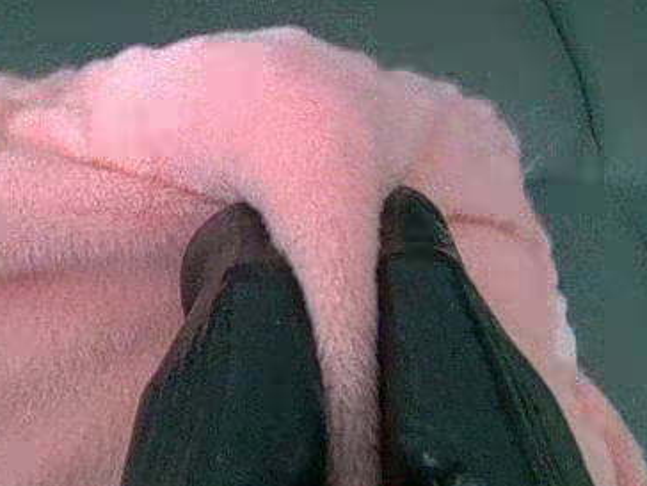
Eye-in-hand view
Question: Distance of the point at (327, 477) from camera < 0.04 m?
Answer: No

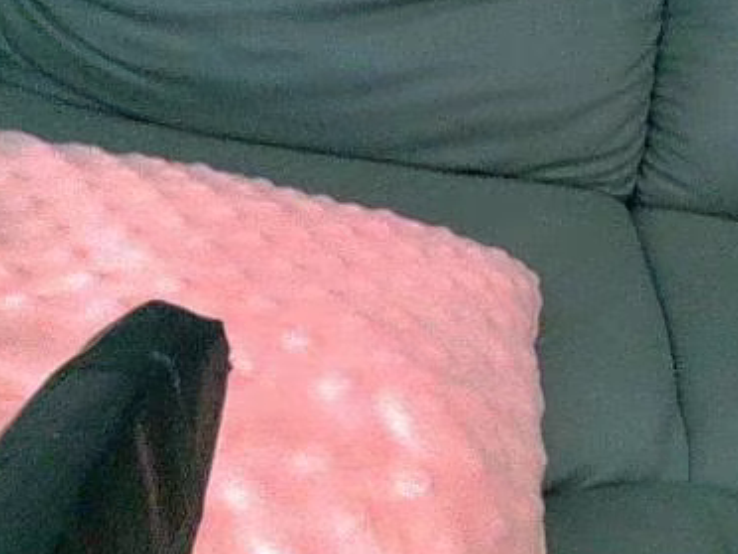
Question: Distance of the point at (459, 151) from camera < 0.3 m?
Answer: No

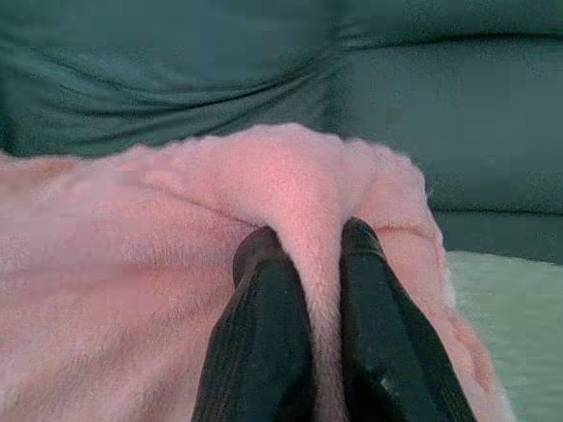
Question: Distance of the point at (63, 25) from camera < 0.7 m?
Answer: Yes

